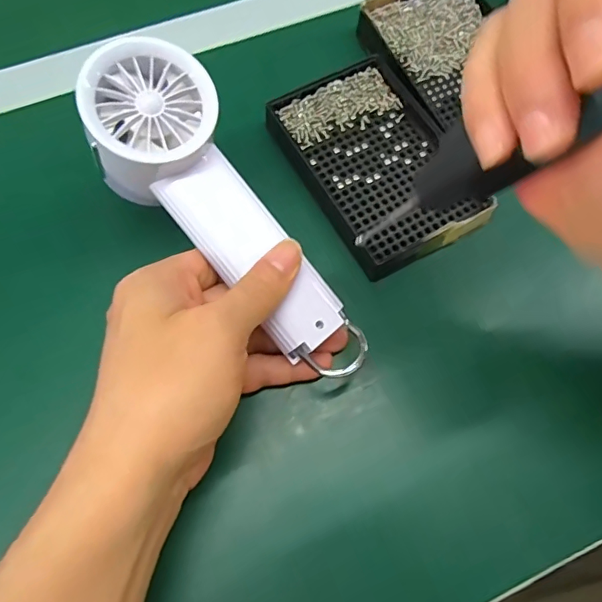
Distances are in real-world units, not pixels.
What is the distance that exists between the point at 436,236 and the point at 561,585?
300 mm

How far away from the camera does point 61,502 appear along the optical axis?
0.622ft

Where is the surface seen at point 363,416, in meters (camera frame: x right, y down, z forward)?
(0.035, 0.065, 0.279)

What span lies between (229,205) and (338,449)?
0.475 feet

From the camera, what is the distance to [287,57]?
1.256 feet

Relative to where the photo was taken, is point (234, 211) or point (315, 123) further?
point (315, 123)

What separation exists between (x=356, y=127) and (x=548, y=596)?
38.2 centimetres

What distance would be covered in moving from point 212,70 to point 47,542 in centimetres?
32.5

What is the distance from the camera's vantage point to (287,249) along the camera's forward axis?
0.243m

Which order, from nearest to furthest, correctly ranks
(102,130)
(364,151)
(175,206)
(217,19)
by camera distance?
(102,130), (175,206), (364,151), (217,19)

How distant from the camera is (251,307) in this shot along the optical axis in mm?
218

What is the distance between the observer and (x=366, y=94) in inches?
13.24

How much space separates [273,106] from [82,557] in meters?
0.274

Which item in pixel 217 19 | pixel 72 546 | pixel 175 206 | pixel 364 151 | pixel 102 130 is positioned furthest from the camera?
pixel 217 19

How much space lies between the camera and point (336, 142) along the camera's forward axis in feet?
1.066

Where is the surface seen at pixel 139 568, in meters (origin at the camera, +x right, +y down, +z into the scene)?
(-0.066, 0.110, 0.203)

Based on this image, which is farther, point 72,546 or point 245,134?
point 245,134

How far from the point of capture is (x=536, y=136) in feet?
0.453

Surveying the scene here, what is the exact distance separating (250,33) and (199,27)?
0.038 meters

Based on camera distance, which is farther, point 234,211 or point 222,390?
point 234,211

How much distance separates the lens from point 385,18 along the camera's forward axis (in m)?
0.358

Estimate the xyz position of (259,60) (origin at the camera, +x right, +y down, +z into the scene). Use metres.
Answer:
(-0.032, -0.184, 0.380)

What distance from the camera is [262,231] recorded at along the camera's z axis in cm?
25.3
